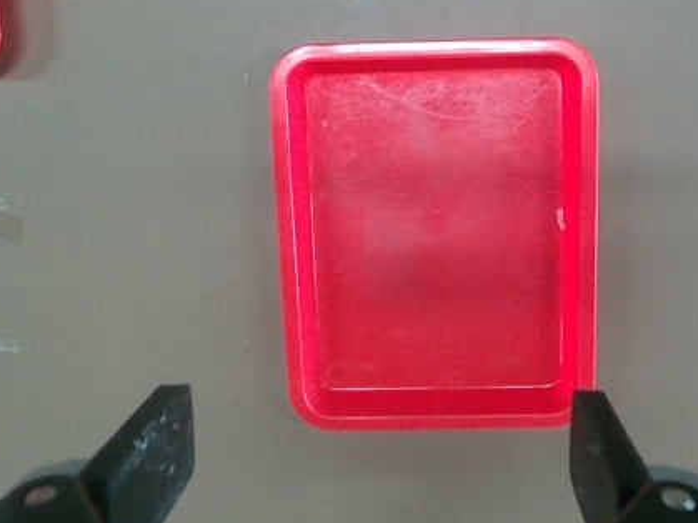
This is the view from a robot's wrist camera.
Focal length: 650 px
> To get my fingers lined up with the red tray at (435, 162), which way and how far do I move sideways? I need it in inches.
For the red tray at (435, 162): 0.7 inches to the right.
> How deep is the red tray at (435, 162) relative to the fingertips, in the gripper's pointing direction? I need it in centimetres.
Around 39.9 centimetres forward.
